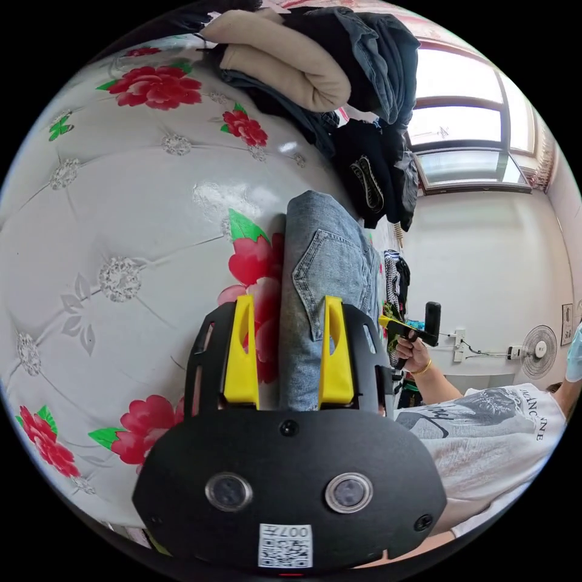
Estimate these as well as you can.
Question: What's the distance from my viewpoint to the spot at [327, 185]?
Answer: About 406 mm.

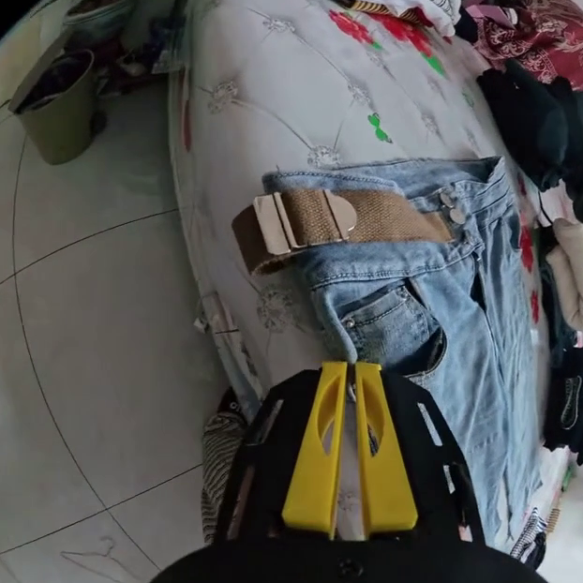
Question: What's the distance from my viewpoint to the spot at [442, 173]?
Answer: About 313 mm.

